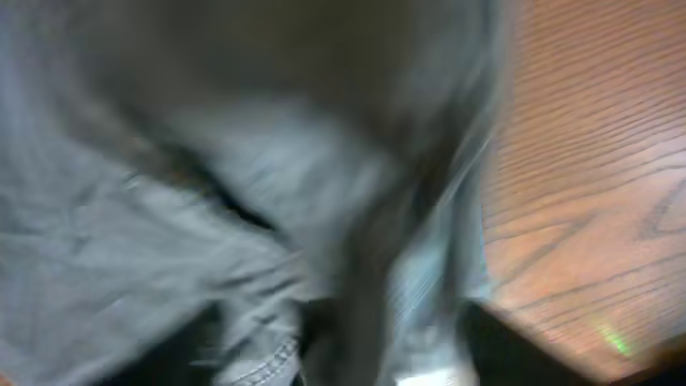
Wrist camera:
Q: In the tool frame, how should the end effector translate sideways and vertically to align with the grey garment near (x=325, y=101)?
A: 0.9 centimetres left, 3.9 centimetres up
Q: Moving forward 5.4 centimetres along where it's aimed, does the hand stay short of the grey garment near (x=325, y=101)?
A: yes
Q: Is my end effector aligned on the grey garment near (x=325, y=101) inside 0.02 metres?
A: no
